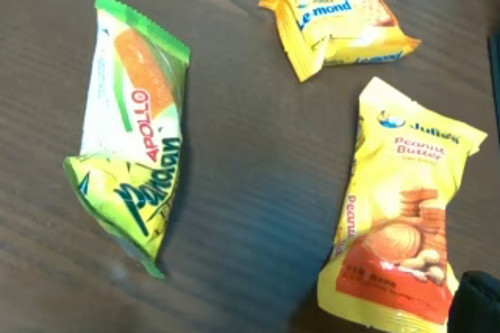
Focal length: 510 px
Question: To place the yellow packet seen at (386,279) at the green packet seen at (122,171), which direction across the image would it travel, left or right?
Answer: left

Question: Say whether the green packet seen at (122,171) appears up or down from the yellow packet seen at (386,279) in the image.
Answer: up

